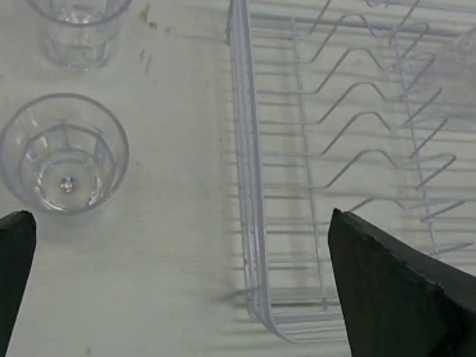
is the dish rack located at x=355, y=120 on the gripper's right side yes
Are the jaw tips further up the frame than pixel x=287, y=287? Yes.
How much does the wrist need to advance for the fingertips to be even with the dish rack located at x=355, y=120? I'd say 10.6 inches.
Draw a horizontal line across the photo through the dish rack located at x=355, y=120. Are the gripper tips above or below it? In the photo, the gripper tips are below the dish rack located at x=355, y=120.
